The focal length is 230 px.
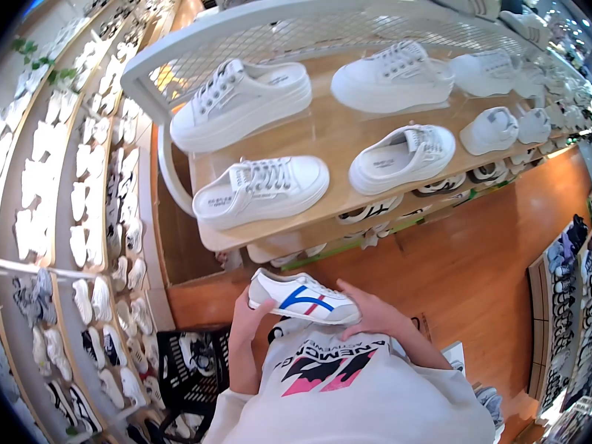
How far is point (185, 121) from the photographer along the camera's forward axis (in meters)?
0.28

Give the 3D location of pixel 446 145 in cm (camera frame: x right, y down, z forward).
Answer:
(26.7, -13.7, 32.4)

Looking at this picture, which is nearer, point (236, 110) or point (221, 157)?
point (236, 110)

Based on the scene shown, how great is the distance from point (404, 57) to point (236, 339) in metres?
0.56

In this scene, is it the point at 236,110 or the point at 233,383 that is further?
the point at 233,383

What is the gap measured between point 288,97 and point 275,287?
12.74 inches

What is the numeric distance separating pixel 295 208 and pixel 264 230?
0.217ft

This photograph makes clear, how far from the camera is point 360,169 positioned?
33.4 cm

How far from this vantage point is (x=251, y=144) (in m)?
0.41

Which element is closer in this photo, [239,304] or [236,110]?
[236,110]

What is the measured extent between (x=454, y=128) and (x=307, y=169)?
35.8cm

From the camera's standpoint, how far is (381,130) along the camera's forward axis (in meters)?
0.41

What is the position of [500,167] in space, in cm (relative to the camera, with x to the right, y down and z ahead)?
(78.8, -21.1, 58.8)

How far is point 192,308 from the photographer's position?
1.50 metres

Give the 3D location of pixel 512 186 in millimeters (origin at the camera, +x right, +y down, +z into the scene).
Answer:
(1667, -272, 1133)

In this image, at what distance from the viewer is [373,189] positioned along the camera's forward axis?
33.8 centimetres

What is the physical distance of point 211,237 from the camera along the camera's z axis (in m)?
0.37

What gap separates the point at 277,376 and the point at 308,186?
12.09 inches

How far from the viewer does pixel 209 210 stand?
0.35 metres

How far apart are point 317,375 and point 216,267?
3.527 ft

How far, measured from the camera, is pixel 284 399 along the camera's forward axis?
225mm
